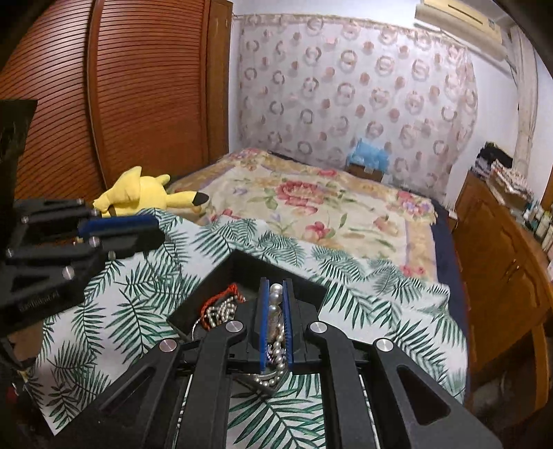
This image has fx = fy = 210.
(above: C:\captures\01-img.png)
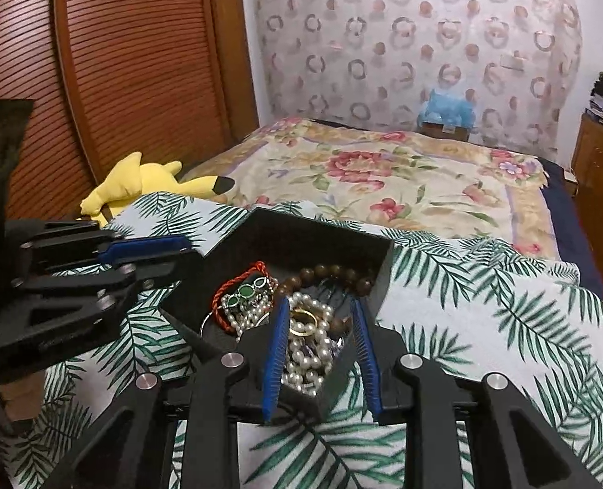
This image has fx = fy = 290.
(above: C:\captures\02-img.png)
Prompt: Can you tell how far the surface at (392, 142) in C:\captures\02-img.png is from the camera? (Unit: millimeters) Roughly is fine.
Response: About 1167 mm

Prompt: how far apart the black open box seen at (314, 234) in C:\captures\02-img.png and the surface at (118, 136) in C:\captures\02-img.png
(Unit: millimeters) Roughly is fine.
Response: About 963 mm

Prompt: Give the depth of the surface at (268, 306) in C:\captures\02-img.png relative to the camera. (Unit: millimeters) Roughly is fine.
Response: About 223 mm

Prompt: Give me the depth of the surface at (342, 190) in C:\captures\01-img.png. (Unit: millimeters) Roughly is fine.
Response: About 1133 mm

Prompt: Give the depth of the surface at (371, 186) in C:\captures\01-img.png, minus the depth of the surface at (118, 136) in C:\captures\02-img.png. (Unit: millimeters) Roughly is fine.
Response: 358 mm

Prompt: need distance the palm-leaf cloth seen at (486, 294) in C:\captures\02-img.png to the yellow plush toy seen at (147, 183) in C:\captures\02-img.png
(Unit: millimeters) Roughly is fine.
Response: About 755 mm

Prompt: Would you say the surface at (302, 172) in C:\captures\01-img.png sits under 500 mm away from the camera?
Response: No

